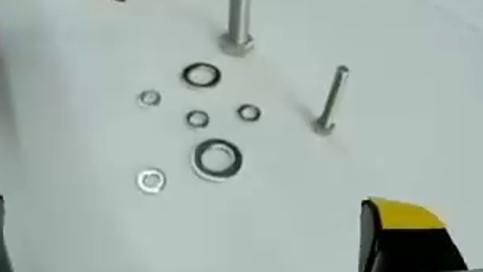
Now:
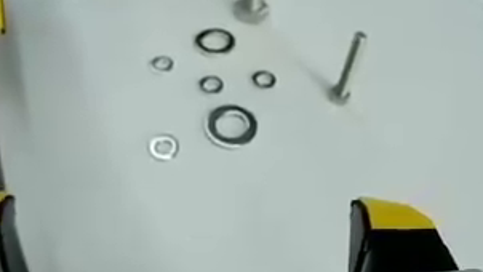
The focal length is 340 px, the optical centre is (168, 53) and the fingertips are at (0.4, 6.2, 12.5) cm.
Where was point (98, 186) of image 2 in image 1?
[88, 218]
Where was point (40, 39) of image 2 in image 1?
[31, 71]
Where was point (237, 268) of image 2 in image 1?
out of view
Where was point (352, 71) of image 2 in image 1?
[335, 103]
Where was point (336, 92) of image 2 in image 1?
[321, 123]
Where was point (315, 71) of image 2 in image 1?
[300, 103]
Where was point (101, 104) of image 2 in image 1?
[91, 137]
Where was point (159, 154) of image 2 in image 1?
[147, 187]
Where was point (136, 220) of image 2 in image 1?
[126, 251]
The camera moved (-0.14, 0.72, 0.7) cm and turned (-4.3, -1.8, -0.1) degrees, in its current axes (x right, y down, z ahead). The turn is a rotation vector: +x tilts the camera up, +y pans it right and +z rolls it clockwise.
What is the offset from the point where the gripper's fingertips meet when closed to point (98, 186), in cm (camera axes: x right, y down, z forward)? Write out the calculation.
Match in image 1: (88, 218)
Lens distortion: too large to triangulate
Depth by eye ≈ 19.8 cm
Right of the camera ≈ -4.4 cm
Down from the camera ≈ 8.3 cm
From the fingertips = (right, down, depth) - fingertips = (-4.4, 8.3, 19.8) - (0.4, 6.2, 12.5) = (-4.8, 2.1, 7.3) cm
Between the fingers? no
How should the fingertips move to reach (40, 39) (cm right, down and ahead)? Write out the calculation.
Match in image 1: (31, 71)
Lens distortion: small
With the camera's turn undone = (31, 71) rotated by (4.3, 1.8, 0.1) degrees = (43, 45)
Parallax in y = 45 - 39 = 6 px, too small to triangulate
Depth by eye ≈ 31.8 cm
Right of the camera ≈ -12.6 cm
Down from the camera ≈ -1.4 cm
From the fingertips = (right, down, depth) - fingertips = (-12.6, -1.4, 31.8) - (0.4, 6.2, 12.5) = (-13.0, -7.6, 19.3) cm
Between the fingers? no
